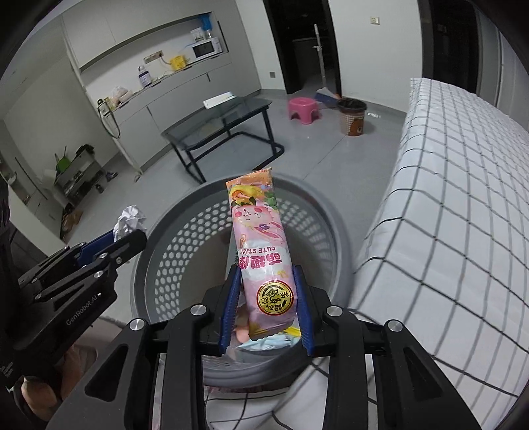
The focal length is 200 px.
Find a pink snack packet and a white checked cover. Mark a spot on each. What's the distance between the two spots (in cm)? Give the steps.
Pink snack packet: pixel (265, 263), depth ≈ 11.7 cm
White checked cover: pixel (436, 237), depth ≈ 13.5 cm
Offset across the image ≈ 15.4 cm
Depth offset = 13.5 - 11.7 = 1.8 cm
Straight-line distance = √(offset across the image² + depth offset²) = √(15.4² + 1.8²) = 15.5 cm
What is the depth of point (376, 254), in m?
0.148
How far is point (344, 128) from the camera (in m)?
1.483
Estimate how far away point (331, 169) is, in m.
1.296
